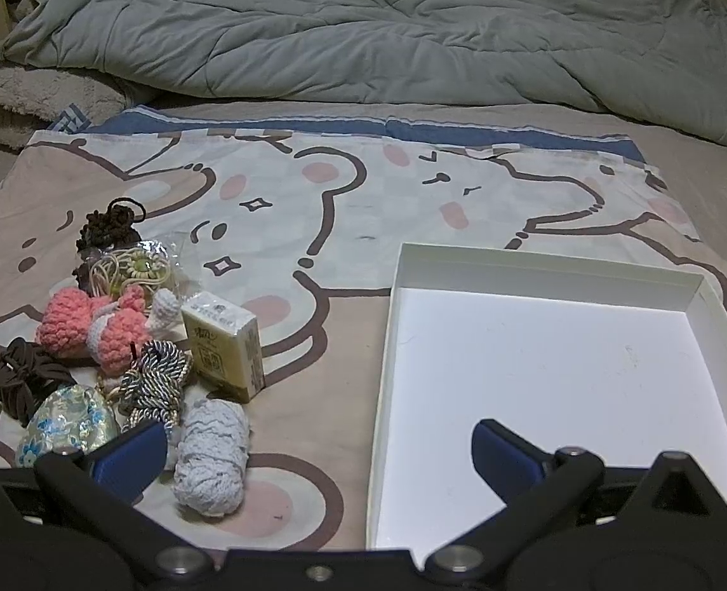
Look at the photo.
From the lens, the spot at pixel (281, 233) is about 0.48 m away.
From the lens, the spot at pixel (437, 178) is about 0.56 m away.
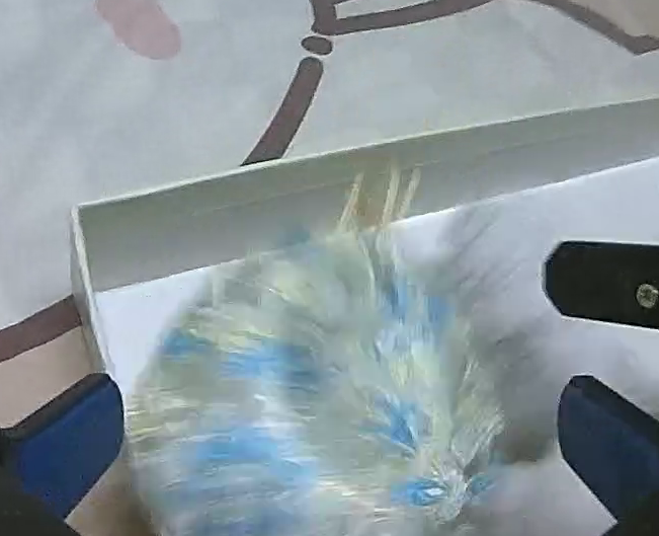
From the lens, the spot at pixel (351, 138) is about 0.31 m away.
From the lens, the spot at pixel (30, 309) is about 0.23 m away.
